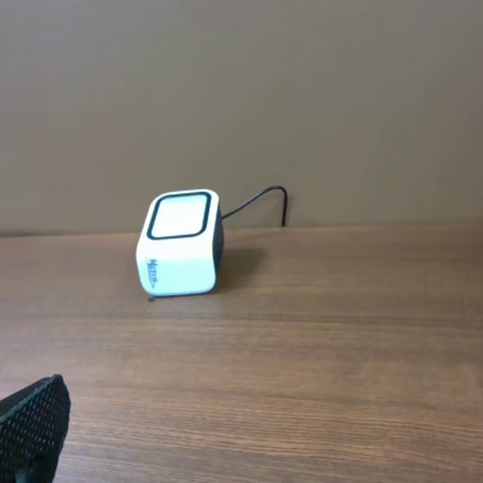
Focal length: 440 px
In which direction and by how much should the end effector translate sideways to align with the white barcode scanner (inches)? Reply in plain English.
Roughly 4.3 inches to the left for the white barcode scanner.
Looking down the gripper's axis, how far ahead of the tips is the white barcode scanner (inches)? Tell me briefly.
Approximately 14.7 inches.
